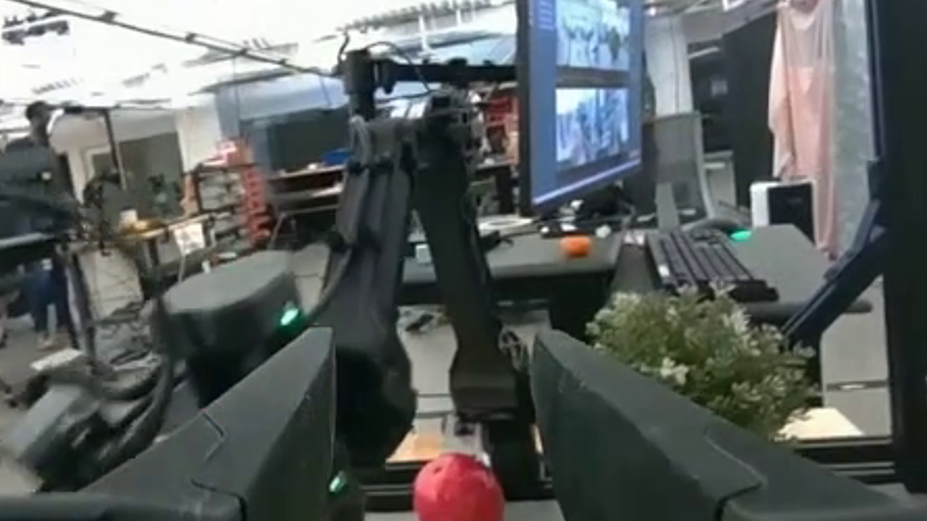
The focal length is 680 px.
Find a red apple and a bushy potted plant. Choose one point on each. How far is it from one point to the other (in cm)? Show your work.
Red apple: pixel (459, 492), depth ≈ 59.1 cm
Bushy potted plant: pixel (686, 338), depth ≈ 51.2 cm
Offset in the image plane ≈ 21.9 cm
Depth offset = 59.1 - 51.2 = 7.9 cm
Straight-line distance = sqrt(offset in the image plane^2 + depth offset^2) = sqrt(21.9^2 + 7.9^2) = 23.3 cm
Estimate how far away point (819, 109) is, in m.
3.599
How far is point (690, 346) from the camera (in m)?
0.505
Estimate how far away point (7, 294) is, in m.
4.155
